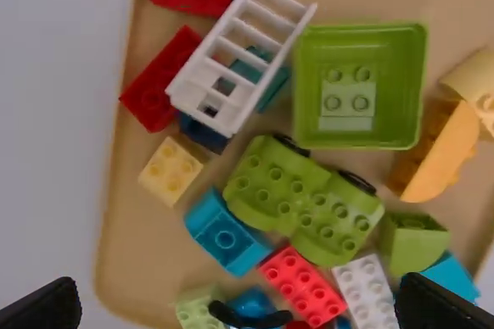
<question>5.3 cm forward along the gripper axis — would that still leave it short of the yellow block at pixel 172,171? Answer in JSON.</question>
<answer>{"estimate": true}</answer>
<question>fingers to the red block at pixel 155,81 how far
I need it in centimeters. Answer in JSON.</question>
<answer>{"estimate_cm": 15.6}</answer>
<question>What's the lateral misalignment of the yellow block at pixel 172,171 relative to the jaws? I need it in centimeters. Answer in JSON. Count right as positive.</question>
<answer>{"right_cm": -4.3}</answer>
<question>What's the spacing between the jaw tips and the blue block at pixel 451,280? I need it in centimeters. Answer in JSON.</question>
<answer>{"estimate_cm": 17.7}</answer>
<question>What's the distance from the claw tips to the white ladder? I need it in centimeters. Answer in JSON.</question>
<answer>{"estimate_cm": 12.6}</answer>
